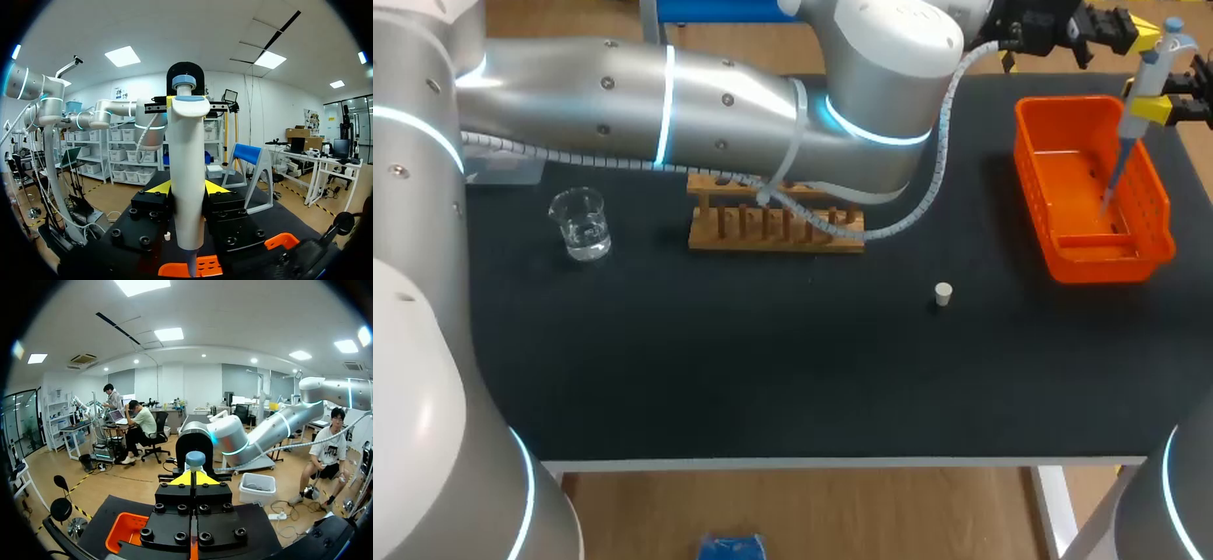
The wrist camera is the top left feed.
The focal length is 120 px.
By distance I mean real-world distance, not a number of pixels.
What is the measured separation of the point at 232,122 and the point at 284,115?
174.9cm

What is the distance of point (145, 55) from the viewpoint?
6.403 feet

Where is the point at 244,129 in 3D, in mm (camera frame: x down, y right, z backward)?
(-175, 1306, -2698)

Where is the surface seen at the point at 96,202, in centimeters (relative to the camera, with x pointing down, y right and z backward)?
(109.1, -153.0, -137.4)

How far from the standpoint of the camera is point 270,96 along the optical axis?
106.81 inches

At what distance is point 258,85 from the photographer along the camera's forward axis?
2.714m

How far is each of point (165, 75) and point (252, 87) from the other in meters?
2.242

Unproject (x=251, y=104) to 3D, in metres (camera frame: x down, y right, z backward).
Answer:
(-0.794, 1.552, -2.714)

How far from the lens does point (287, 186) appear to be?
173.9 centimetres

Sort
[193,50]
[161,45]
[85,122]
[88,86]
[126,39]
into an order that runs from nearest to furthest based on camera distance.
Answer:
[85,122] → [126,39] → [161,45] → [193,50] → [88,86]

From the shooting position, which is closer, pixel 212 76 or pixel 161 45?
pixel 161 45

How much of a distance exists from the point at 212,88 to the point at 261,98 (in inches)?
53.99

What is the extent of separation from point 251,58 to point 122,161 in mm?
3461

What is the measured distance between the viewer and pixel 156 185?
728mm

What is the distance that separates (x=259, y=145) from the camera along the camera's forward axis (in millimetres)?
2715

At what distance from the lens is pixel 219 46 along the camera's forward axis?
1717 mm

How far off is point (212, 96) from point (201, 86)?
2701 mm

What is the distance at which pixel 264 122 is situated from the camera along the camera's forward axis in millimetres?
2715

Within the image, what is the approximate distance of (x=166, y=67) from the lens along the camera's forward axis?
2532mm

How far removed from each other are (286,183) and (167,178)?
261.8cm

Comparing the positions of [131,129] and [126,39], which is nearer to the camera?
[126,39]

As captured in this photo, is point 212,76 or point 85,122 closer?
point 85,122

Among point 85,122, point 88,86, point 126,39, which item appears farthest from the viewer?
point 88,86
